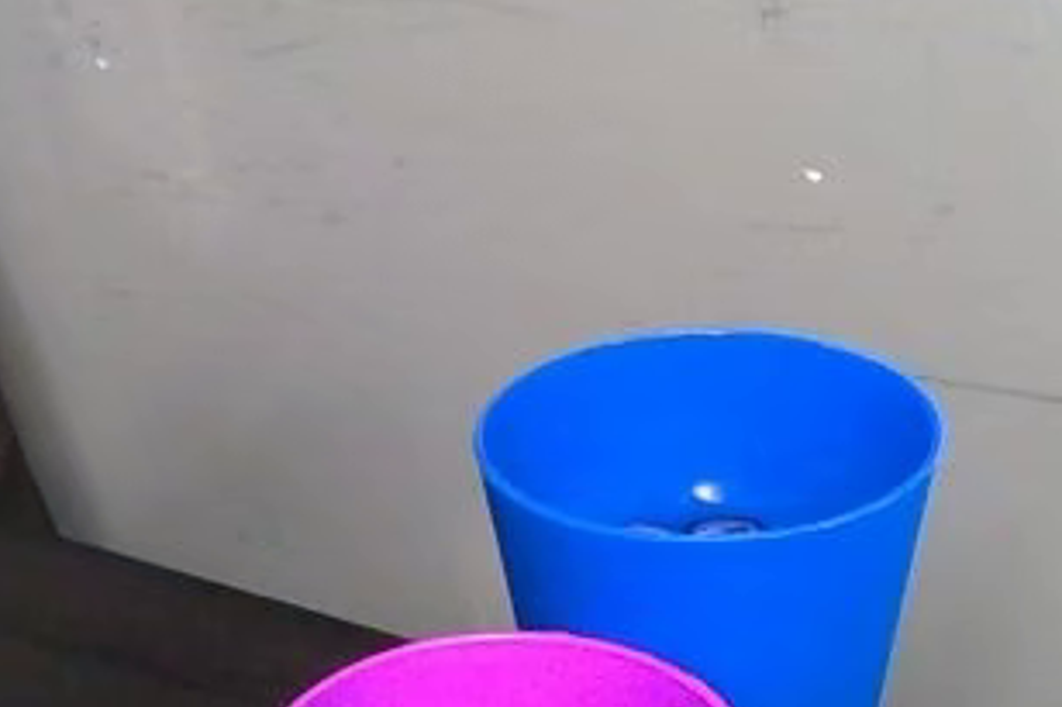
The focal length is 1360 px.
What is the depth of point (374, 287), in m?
0.730
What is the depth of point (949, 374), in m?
0.565
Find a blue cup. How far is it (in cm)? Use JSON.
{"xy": [705, 498], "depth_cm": 27.5}
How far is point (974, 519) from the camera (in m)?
0.598
